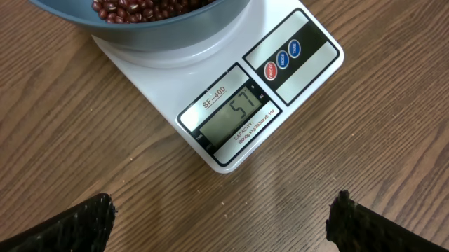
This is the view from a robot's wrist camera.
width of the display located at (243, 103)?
2.0 cm
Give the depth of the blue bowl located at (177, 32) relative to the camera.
12.1 cm
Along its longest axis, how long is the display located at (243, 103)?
5.1 cm
